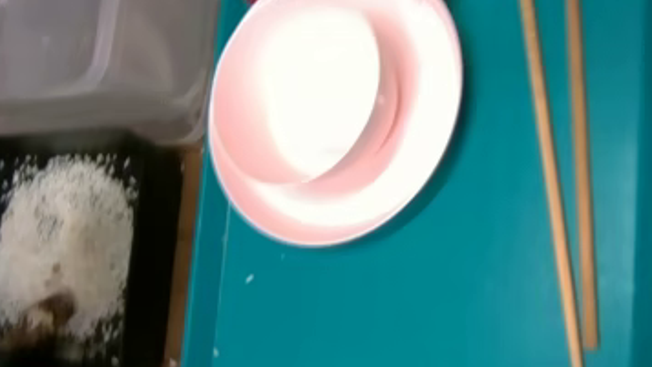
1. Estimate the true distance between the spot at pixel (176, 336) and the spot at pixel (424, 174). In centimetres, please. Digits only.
23.0
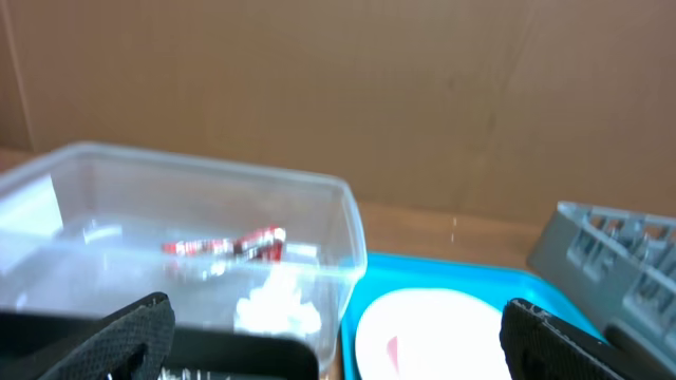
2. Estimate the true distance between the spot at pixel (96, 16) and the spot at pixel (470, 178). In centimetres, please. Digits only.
67.4
